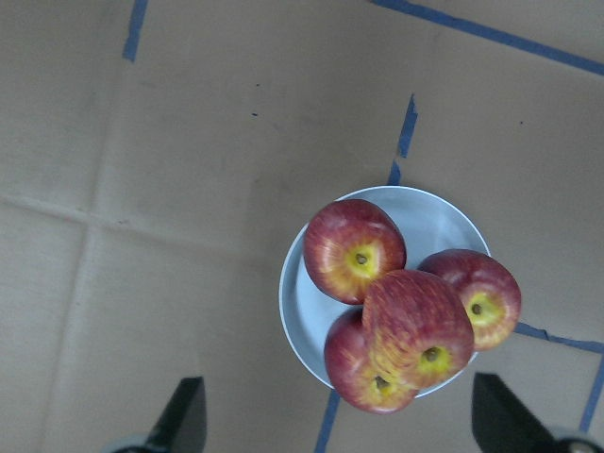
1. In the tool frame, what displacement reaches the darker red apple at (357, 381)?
Measured from the fingertips in gripper coordinates, the darker red apple at (357, 381) lies 2.6 cm to the right, 7.1 cm down and 15.3 cm forward.
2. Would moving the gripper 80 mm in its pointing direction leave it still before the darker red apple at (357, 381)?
Yes
